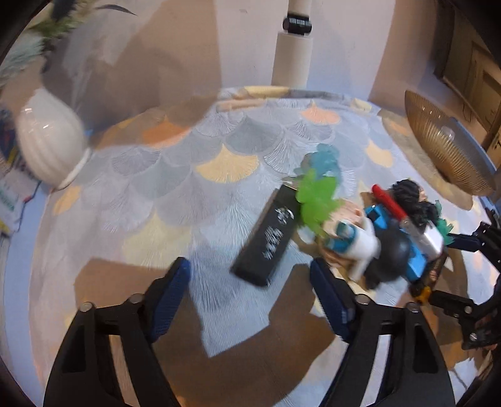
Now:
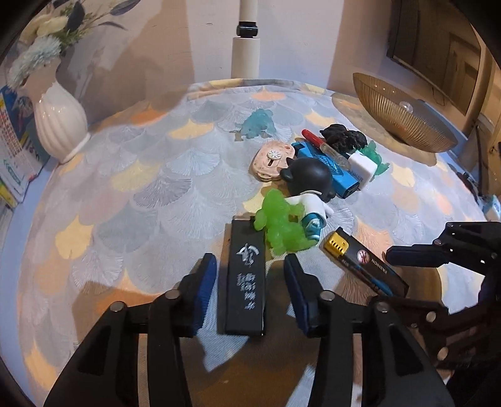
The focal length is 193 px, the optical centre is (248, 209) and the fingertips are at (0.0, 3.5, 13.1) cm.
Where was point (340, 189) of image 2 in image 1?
[410, 273]
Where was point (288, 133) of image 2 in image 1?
[352, 179]
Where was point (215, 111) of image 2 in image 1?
[259, 137]
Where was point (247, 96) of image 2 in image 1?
[296, 113]
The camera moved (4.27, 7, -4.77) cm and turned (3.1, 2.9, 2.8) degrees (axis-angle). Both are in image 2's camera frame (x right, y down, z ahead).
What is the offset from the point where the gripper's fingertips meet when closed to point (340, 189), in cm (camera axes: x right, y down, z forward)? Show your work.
Match in image 1: (410, 273)
Lens distortion: too large to triangulate
Estimated depth ≈ 16.2 cm
Right of the camera ≈ 8.5 cm
Down from the camera ≈ -1.8 cm
Offset = (right, down, depth) - fingertips = (8.5, -1.8, 16.2) - (0.0, 3.5, 13.1) = (8.5, -5.3, 3.1) cm
Between the fingers? no
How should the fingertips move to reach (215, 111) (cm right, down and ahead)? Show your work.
Match in image 1: (259, 137)
Lens distortion: too large to triangulate
Estimated depth ≈ 23.6 cm
Right of the camera ≈ -4.5 cm
Down from the camera ≈ -13.2 cm
Offset = (right, down, depth) - fingertips = (-4.5, -13.2, 23.6) - (0.0, 3.5, 13.1) = (-4.5, -16.7, 10.5) cm
Between the fingers? no
